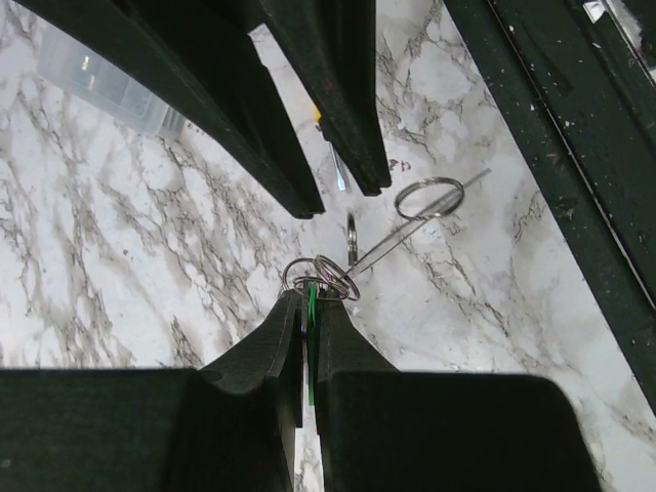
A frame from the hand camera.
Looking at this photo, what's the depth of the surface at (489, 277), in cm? 31.8 cm
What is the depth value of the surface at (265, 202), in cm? 39.7 cm
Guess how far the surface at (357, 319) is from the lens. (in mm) 360 mm
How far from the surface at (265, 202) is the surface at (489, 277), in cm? 21.7 cm
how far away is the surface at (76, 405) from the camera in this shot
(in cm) 3.2 cm
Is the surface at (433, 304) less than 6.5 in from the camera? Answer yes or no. No
